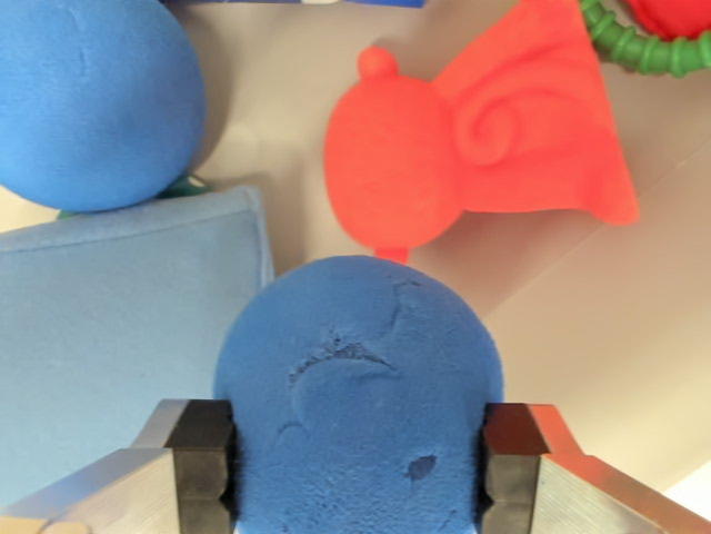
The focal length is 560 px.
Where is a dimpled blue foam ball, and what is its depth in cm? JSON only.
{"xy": [359, 372], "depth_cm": 9.5}
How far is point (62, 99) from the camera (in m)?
0.125
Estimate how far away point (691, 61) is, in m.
0.153
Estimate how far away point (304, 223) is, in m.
0.189
